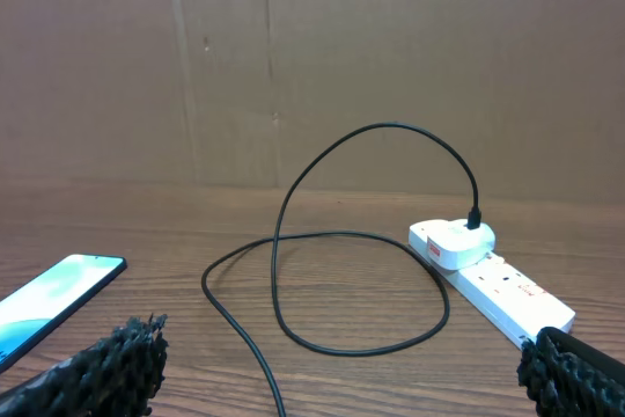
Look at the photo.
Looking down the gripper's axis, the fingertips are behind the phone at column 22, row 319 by 0.19 m.
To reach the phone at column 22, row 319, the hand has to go left.
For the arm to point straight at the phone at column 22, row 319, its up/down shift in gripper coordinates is 0.17 m down.
